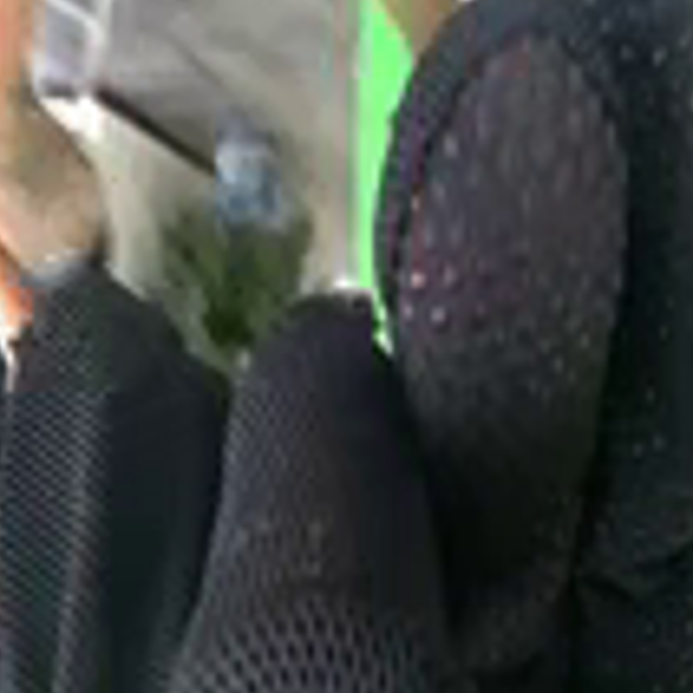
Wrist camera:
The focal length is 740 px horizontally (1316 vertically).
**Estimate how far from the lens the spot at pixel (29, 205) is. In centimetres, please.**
173.8 cm

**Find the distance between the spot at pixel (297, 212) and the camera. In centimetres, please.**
322.2 cm

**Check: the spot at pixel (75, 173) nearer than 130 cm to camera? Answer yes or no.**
no

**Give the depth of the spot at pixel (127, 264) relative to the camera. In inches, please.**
120.4 in

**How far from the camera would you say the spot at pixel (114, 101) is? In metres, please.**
3.001 m

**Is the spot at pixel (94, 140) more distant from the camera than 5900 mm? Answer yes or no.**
no

